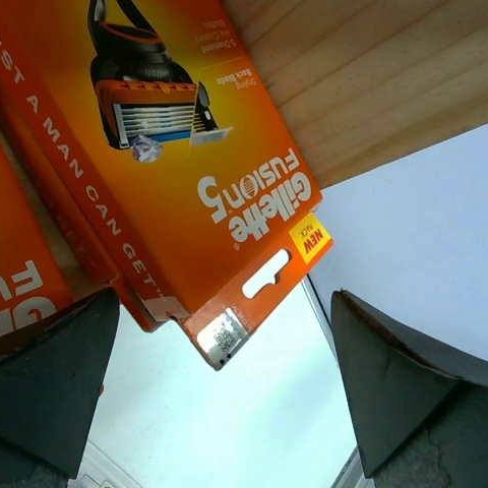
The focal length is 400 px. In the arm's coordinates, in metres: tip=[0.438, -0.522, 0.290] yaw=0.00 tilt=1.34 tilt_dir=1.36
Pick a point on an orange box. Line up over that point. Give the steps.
Orange box: at (145, 104)
Spot straight below the gripper: (218, 298)
Gap right in the picture ≈ -0.044 m
Gap up in the picture ≈ 0.061 m
Picture right, in the arm's axes = (cos(yaw), sin(yaw)) = (cos(0.00), sin(0.00)) = (1.000, 0.000)
Picture up, in the arm's axes = (-sin(yaw), cos(yaw)) = (0.000, 1.000)
Move = gap right × picture right + gap up × picture up = -0.044 × (1.000, 0.000) + 0.061 × (0.000, 1.000) = (-0.044, 0.061) m
Goal = tip + move = (0.438, -0.522) + (-0.044, 0.061) = (0.394, -0.461) m
Length of the move = √((-0.044)² + 0.061²) = 0.075 m
Lined up before moving (within 0.02 m)? 0.075 ≥ 0.02, so no
